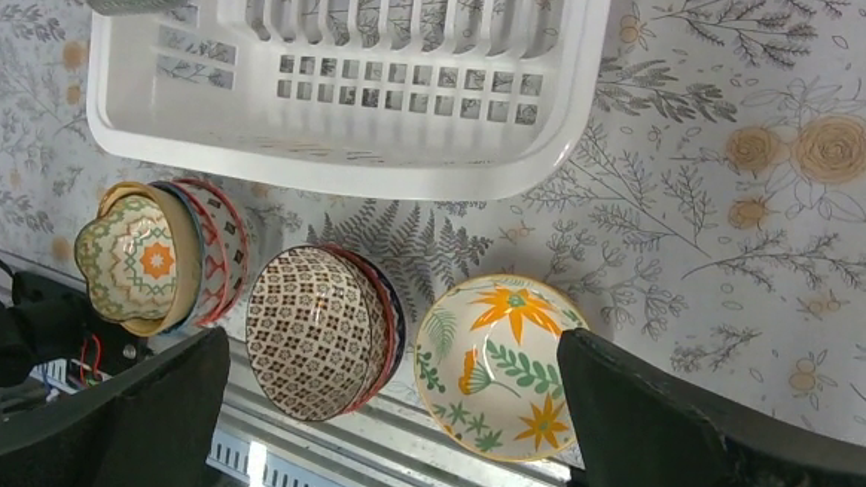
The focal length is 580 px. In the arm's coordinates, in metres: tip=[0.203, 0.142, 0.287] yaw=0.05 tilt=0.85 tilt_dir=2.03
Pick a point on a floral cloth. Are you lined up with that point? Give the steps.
Floral cloth: pixel (698, 224)
Going straight down, the gripper lands at: (566, 226)
Gap right in the image ≈ 0.082 m
Gap up in the image ≈ 0.004 m
Image right, in the arm's axes = (cos(yaw), sin(yaw)) = (cos(0.05), sin(0.05)) = (0.999, 0.050)
Image up, in the arm's axes = (-sin(yaw), cos(yaw)) = (-0.050, 0.999)
Move = gap right · image right + gap up · image up = 0.082 · (0.999, 0.050) + 0.004 · (-0.050, 0.999) = (0.082, 0.008) m
New position = tip + move = (0.203, 0.142) + (0.082, 0.008) = (0.285, 0.150) m
Length of the move = √(0.082² + 0.008²) = 0.082 m
Lined up (within 0.02 m)? 0.082 ≥ 0.02, so no
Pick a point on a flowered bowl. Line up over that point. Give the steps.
Flowered bowl: pixel (487, 340)
Going straight down, the gripper lands at: (566, 226)
Gap right in the image ≈ -0.051 m
Gap up in the image ≈ -0.084 m
Image right, in the arm's axes = (cos(yaw), sin(yaw)) = (cos(0.05), sin(0.05)) = (0.999, 0.050)
Image up, in the arm's axes = (-sin(yaw), cos(yaw)) = (-0.050, 0.999)
Move = gap right · image right + gap up · image up = -0.051 · (0.999, 0.050) + (-0.084) · (-0.050, 0.999) = (-0.047, -0.086) m
New position = tip + move = (0.203, 0.142) + (-0.047, -0.086) = (0.156, 0.056) m
Length of the move = √((-0.047)² + (-0.086)²) = 0.098 m
Lined up before the move (within 0.02 m)? 0.098 ≥ 0.02, so no
